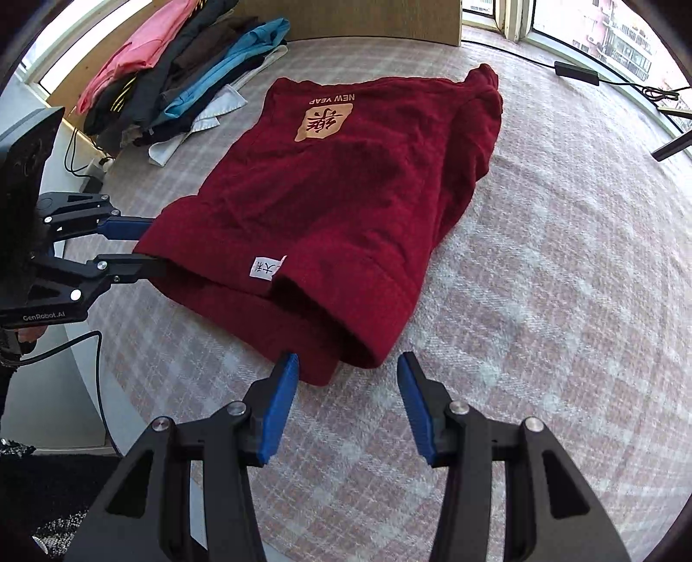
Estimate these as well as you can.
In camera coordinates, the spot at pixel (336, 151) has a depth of 5.8 in.
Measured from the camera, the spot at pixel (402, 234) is 4.9 in away.
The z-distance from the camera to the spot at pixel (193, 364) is 6.1 in.
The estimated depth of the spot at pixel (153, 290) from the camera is 7.3 in.
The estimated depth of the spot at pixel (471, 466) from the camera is 1.9 in.
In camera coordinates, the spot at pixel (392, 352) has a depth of 5.1 in.
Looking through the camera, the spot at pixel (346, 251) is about 4.8 in away.
